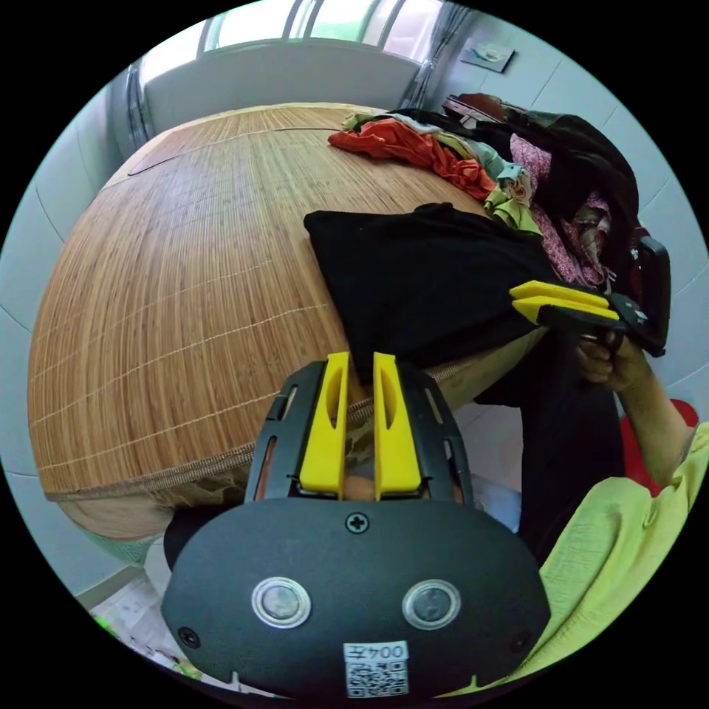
Judging by eye, point (362,382) is 19.1 centimeters from the camera.
Judging by eye, point (374,323) is 20.2 centimeters from the camera.
Judging by eye, point (361,329) is 19.8 centimeters from the camera.
Judging by eye, point (187,290) is 18.2 centimeters from the camera.
